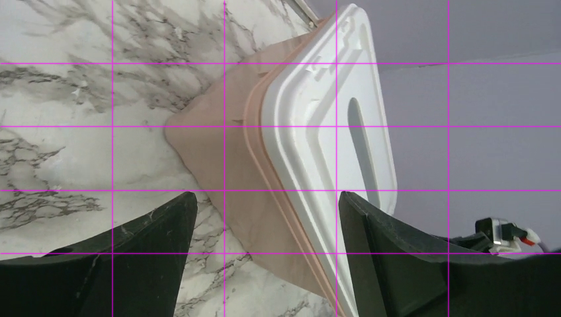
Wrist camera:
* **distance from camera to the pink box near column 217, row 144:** 9 inches
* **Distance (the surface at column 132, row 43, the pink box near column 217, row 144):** 5 inches
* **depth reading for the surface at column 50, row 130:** 8 inches
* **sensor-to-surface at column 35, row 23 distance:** 8 inches
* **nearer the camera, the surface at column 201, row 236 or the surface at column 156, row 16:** The surface at column 156, row 16
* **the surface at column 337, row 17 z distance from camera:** 10 inches
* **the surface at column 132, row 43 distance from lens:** 10 inches
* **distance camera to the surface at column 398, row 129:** 27 inches
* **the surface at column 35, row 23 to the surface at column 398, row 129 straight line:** 26 inches
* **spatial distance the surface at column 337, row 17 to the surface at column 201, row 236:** 11 inches
